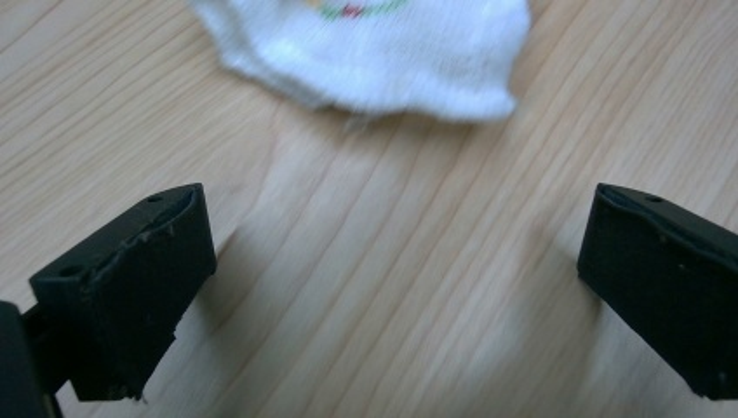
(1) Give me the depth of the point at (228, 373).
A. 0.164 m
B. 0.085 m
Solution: B. 0.085 m
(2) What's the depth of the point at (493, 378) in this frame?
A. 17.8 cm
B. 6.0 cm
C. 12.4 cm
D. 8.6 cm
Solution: D. 8.6 cm
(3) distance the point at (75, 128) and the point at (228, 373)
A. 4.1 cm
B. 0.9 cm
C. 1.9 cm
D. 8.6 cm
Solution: D. 8.6 cm
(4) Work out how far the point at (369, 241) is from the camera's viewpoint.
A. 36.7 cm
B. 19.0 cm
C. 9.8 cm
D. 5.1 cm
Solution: C. 9.8 cm
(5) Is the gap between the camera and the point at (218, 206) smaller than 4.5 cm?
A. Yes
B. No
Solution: B. No
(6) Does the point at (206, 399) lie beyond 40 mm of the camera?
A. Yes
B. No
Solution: A. Yes
